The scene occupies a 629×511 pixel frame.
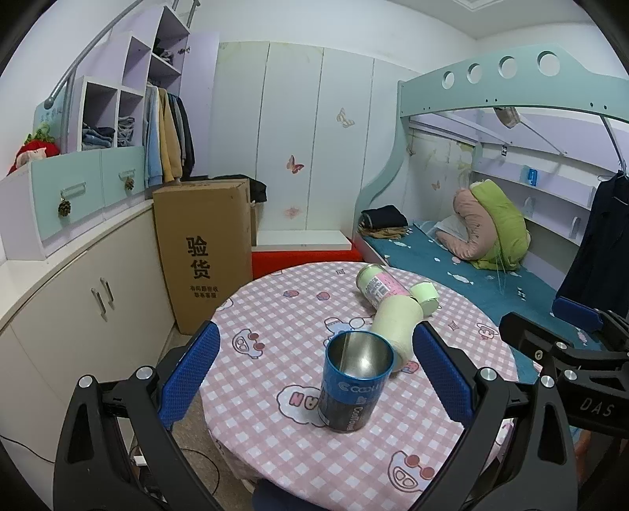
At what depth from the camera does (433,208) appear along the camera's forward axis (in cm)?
201.6

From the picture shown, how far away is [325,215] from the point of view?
1908 millimetres

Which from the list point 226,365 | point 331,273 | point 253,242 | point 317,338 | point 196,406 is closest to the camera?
point 226,365

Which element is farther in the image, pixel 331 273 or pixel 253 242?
pixel 253 242

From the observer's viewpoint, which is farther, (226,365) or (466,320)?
(466,320)

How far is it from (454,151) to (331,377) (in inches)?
90.68

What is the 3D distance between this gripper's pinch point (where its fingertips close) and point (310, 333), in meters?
0.29

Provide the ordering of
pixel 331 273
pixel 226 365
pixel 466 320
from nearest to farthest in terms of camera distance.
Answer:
pixel 226 365 < pixel 466 320 < pixel 331 273

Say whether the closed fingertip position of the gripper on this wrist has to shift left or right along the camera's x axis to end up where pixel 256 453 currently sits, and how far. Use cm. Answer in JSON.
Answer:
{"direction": "left", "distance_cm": 6.3}

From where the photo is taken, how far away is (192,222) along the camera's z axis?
1.02 meters

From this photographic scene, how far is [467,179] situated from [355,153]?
46.78 inches

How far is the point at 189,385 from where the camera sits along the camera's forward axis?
0.08m

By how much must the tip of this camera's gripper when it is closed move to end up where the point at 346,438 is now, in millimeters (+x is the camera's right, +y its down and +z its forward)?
(38, 177, 93)

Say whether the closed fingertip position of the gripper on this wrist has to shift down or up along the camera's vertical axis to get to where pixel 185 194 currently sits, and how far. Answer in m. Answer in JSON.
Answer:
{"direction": "up", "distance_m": 0.311}

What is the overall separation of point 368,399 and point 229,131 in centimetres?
179.7

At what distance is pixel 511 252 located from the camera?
1.23 meters

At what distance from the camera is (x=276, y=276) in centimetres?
57.1

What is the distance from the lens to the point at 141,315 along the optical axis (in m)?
0.86

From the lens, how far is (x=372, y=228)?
171.9 centimetres

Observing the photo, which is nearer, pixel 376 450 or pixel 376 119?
pixel 376 450

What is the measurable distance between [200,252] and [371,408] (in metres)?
1.08

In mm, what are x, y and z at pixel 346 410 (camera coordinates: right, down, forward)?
(33, 154, 206)

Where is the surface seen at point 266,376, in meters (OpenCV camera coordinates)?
(-0.067, 0.168, 0.307)

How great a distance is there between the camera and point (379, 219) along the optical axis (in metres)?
1.71

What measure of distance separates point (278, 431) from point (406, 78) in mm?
2247

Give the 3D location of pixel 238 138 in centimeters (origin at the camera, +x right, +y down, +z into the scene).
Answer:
(-54.3, -84.6, 154.7)

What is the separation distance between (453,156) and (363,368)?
2.27 m
